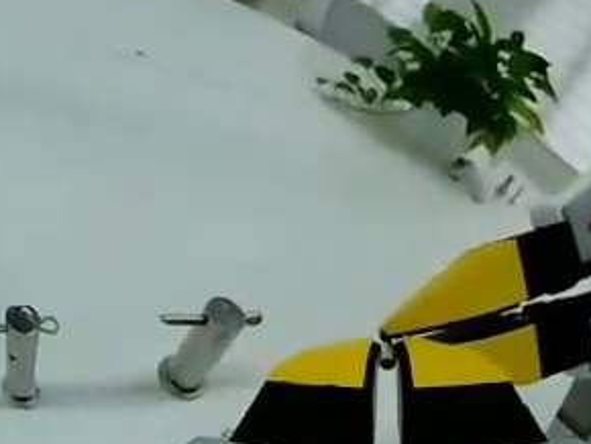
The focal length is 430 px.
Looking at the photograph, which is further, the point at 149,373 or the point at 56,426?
the point at 149,373

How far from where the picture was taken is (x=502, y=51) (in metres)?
0.829

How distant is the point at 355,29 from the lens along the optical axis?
142.2 cm

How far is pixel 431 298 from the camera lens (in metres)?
0.125

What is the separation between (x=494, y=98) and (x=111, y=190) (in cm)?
79.8

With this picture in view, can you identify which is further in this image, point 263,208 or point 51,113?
point 263,208

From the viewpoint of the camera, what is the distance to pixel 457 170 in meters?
0.941

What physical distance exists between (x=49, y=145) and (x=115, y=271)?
0.388 ft

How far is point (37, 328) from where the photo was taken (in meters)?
0.132

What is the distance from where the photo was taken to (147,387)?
206mm

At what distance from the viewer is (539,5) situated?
2164 millimetres

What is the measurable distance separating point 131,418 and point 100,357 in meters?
0.036

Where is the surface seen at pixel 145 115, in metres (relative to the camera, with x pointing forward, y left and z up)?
(0.401, 0.151, 0.099)

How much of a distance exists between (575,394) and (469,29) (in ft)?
3.531

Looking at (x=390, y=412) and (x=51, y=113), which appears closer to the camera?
(x=390, y=412)

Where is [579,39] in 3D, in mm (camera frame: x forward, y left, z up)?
(1988, -1668, 1054)

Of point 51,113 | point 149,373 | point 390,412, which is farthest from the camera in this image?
point 51,113

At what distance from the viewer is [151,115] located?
1.337ft

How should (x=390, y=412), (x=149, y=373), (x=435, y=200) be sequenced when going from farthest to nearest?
1. (x=435, y=200)
2. (x=390, y=412)
3. (x=149, y=373)

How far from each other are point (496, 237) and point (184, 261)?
658 mm

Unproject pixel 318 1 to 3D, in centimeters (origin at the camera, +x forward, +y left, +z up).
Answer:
(348.7, -15.6, 195.1)

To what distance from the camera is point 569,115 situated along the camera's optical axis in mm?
2053

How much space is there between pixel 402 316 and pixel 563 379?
464 mm
